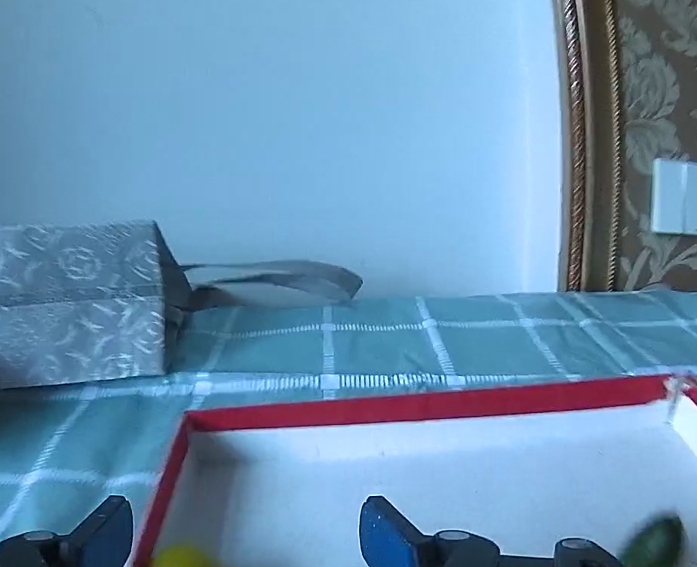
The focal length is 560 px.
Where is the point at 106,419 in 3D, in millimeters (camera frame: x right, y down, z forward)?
(-162, 90, 348)

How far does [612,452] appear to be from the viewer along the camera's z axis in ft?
0.983

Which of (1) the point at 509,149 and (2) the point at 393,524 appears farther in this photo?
(1) the point at 509,149

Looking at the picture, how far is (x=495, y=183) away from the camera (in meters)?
0.691

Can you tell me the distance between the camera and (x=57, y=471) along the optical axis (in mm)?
289

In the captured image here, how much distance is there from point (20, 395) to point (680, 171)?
0.744m

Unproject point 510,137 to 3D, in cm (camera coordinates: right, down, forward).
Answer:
(20.6, -18.6, 67.6)

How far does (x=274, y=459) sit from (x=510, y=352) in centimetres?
22.3

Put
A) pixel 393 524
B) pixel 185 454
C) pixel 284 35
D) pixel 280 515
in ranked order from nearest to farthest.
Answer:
pixel 393 524 < pixel 280 515 < pixel 185 454 < pixel 284 35

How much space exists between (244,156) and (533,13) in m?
0.395

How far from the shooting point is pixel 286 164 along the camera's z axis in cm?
67.1

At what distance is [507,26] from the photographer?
2.081 feet

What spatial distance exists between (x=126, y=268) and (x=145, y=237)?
0.029 metres

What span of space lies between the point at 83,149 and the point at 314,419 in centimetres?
51.9

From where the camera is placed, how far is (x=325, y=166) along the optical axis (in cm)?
67.4

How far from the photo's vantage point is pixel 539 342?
45.7 centimetres

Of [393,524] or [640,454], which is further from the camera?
[640,454]

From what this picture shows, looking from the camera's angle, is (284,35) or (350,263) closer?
(284,35)

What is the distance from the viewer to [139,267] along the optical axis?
1.295ft

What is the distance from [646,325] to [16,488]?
544mm

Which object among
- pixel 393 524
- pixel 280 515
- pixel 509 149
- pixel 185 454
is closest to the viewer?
pixel 393 524

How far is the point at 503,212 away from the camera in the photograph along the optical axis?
0.703 metres

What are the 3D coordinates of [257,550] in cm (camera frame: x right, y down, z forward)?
(-3.9, 12.1, 23.6)
